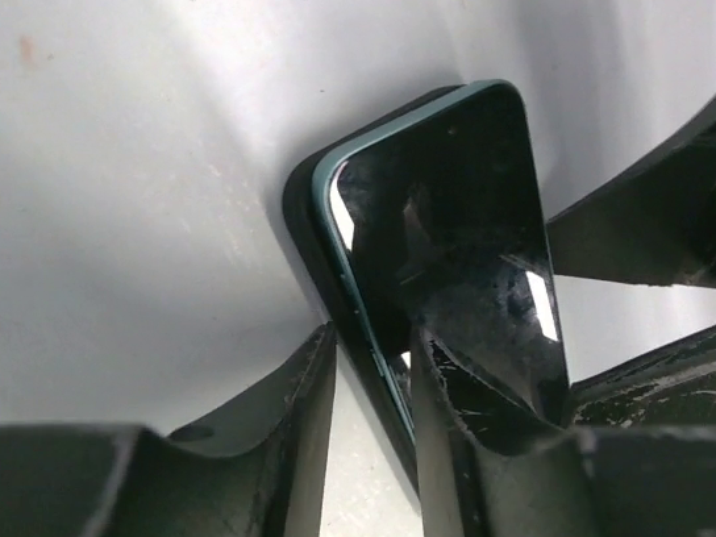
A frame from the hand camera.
**What's the straight distance from pixel x=76, y=369 over to pixel x=550, y=9 (cm)? Roughly is fine.**
19

**Compared with pixel x=478, y=317, is pixel x=370, y=209 closer to the camera? Reply YES or NO.**
YES

**What's the depth of pixel x=708, y=261 in this frame (cm)? Roughly is fine.**
18

**In terms of depth, which comes first from the camera: pixel x=344, y=365 or pixel x=204, y=328?**
pixel x=204, y=328

**Depth ordering question: pixel x=76, y=369 in front of pixel x=550, y=9 relative to the camera? Reply YES or NO.**
YES

**distance from pixel x=344, y=365 to pixel x=708, y=261 (cm)? Roughly is fine.**
14

